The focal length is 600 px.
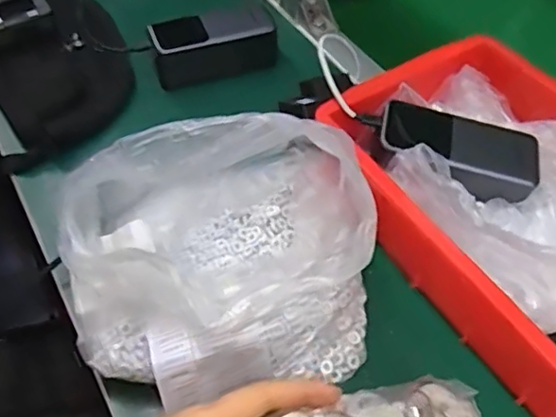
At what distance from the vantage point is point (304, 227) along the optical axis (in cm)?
42.8

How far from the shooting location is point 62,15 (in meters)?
0.64

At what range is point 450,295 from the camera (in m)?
0.44

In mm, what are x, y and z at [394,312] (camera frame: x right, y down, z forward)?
(91, 80, 466)

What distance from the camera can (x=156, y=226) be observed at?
1.458 ft

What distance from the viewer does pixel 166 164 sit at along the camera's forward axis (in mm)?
339

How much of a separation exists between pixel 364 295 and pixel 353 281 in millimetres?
17

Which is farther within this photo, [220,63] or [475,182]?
[220,63]

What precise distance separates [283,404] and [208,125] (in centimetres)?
16.2

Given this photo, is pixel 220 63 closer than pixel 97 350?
No

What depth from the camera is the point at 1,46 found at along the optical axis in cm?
63.4

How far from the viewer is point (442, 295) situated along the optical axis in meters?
0.45

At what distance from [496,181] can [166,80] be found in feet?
1.12

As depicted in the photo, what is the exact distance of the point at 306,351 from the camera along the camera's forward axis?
42.9cm

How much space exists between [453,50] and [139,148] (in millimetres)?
329

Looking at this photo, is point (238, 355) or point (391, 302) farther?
point (391, 302)

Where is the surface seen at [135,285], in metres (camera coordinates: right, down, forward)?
(-0.091, 0.049, 0.391)

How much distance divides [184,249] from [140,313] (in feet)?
0.26

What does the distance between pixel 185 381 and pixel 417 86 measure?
320 millimetres

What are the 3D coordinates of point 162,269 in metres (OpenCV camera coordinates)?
(-0.072, 0.038, 0.380)

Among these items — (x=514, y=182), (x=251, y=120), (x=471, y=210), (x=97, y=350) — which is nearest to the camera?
(x=251, y=120)

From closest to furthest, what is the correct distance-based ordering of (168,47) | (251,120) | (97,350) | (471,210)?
(251,120), (471,210), (97,350), (168,47)

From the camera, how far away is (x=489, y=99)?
0.53m
